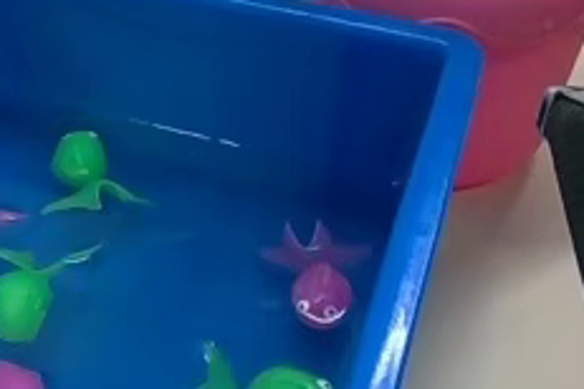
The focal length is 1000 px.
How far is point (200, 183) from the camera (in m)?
0.326
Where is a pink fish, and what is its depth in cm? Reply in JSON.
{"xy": [324, 299], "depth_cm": 28.7}
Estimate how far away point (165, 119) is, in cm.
32.0
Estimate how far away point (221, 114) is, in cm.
31.2
